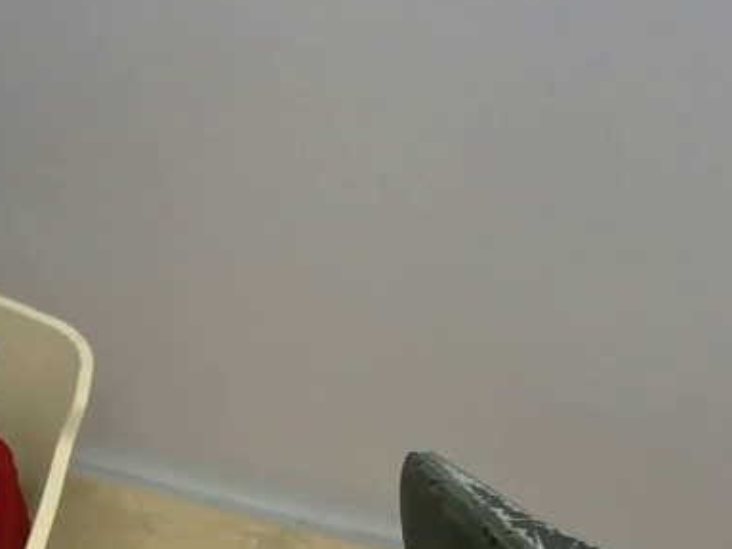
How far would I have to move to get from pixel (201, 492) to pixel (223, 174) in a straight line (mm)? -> about 332 mm
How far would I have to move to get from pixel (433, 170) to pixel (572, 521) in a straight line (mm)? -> about 414 mm
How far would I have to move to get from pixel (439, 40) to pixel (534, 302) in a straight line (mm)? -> about 241 mm
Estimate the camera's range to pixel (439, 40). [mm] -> about 586 mm
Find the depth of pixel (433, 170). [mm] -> about 638 mm
